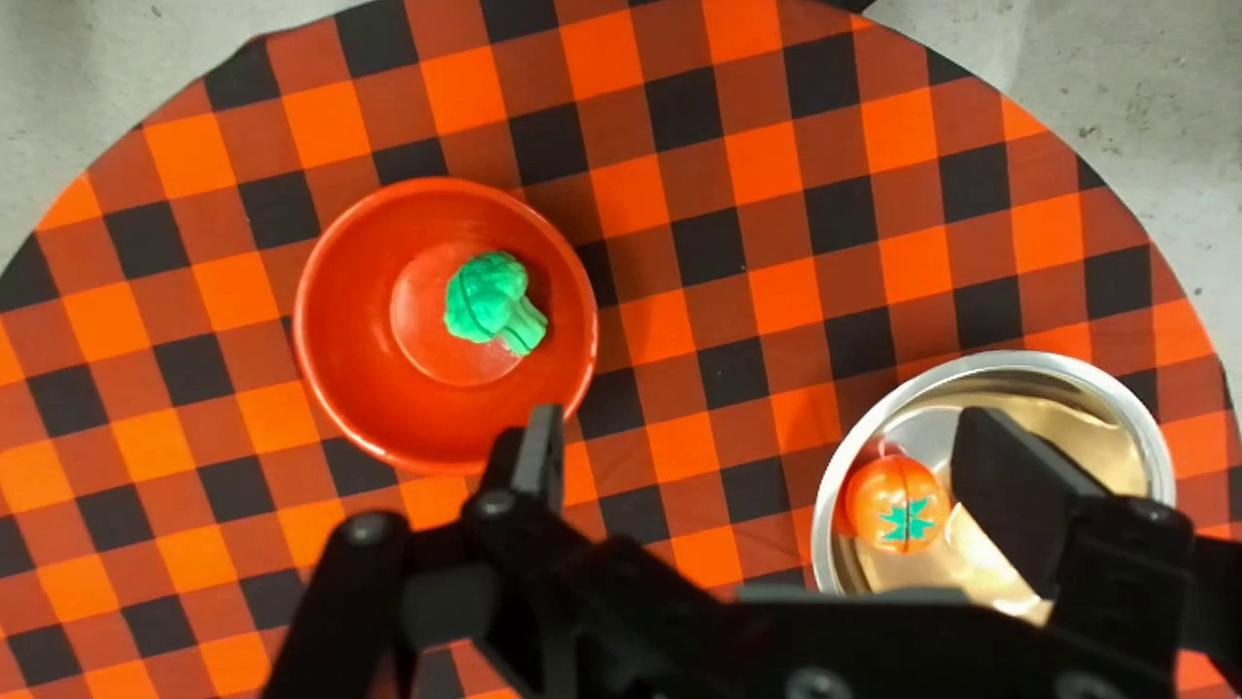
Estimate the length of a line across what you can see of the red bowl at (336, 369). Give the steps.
Real span: about 16.8 cm
Edges: (315, 397), (569, 245)
Apparent span = sqrt((569 - 315)^2 + (397 - 245)^2) = 296 px
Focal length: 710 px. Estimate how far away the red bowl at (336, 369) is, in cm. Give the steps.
Distance = focal length * real span / apparent span = 710 * 16.8 / 296 = 40.3 cm
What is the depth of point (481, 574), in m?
0.11
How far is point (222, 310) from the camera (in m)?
0.45
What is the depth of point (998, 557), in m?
0.47
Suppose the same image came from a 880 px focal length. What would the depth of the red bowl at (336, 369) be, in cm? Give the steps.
Distance = focal length * real span / apparent span = 880 * 16.8 / 296 = 49.9 cm
